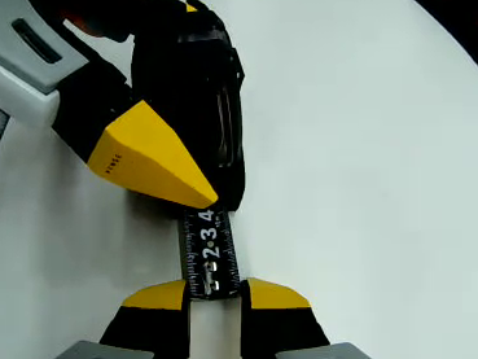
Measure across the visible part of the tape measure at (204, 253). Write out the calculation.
Physical span: about 2.3 cm
Edges: (182, 256), (235, 250)
Span in the image = sqrt((235 - 182)^2 + (256 - 250)^2) = 53 px
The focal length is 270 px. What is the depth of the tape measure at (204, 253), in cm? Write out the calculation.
Depth = focal length * physical span / span in the image = 270 * 2.3 / 53 = 11.7 cm
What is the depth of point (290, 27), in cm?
27.3
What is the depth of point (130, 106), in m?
0.09
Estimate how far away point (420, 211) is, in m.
0.14
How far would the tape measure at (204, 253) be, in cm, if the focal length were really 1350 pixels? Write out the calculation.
Depth = focal length * physical span / span in the image = 1350 * 2.3 / 53 = 58.6 cm
